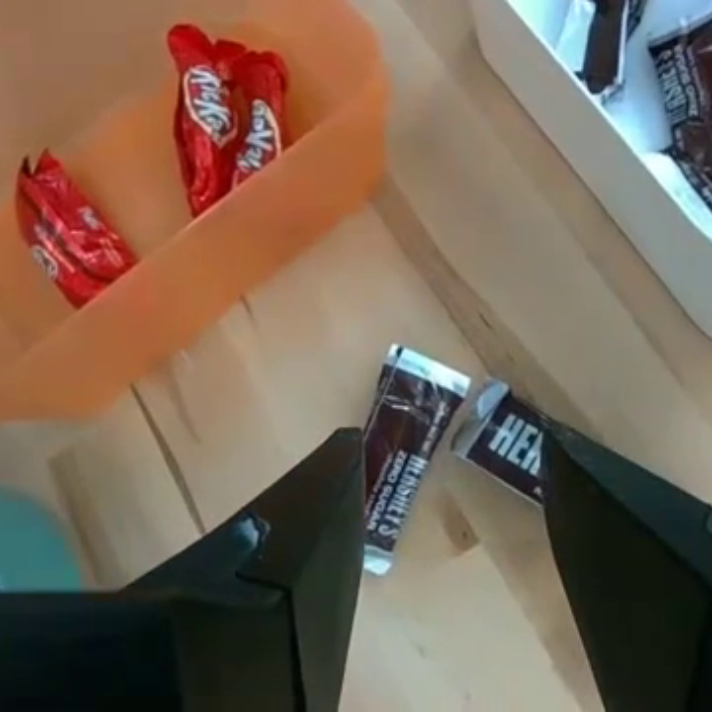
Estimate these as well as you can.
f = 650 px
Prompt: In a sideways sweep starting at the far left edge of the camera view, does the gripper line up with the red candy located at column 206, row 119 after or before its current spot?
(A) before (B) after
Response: (A) before

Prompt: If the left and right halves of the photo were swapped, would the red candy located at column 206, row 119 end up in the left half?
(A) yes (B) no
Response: (B) no

